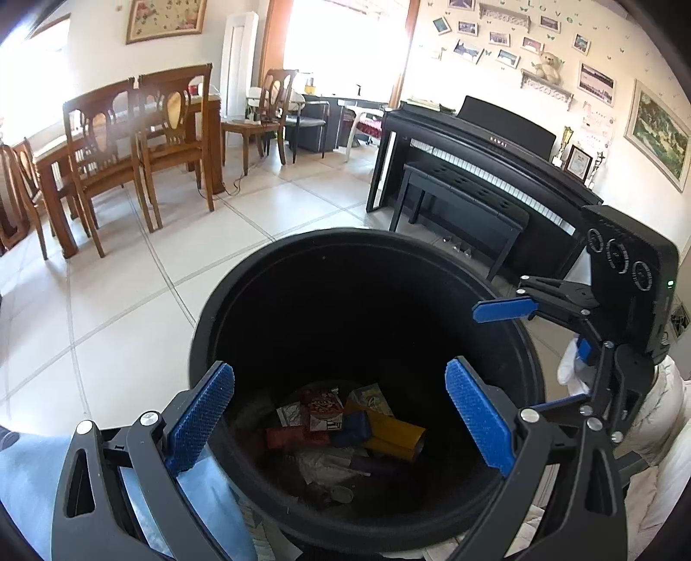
[INFO] estimated depth of the round bin at (367, 242): 28.8 centimeters
[INFO] which nearer the spot at pixel (216, 407) vs the spot at pixel (513, 188): the spot at pixel (216, 407)
[INFO] viewer distance to the trash at (346, 423): 35.3 centimeters
[INFO] the yellow packet camera distance: 32.8 centimeters
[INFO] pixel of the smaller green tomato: no smaller green tomato in this image
